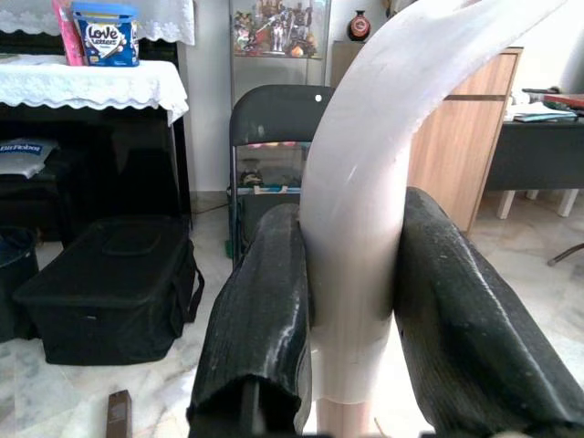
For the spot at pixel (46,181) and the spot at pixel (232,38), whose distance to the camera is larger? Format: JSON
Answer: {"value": "spot at pixel (232,38)"}
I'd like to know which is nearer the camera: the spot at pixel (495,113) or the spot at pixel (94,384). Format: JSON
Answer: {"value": "spot at pixel (94,384)"}
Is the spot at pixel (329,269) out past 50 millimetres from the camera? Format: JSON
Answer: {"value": true}
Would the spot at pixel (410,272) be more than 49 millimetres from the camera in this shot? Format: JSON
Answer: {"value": true}
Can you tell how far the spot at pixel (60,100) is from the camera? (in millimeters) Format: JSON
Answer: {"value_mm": 1109}
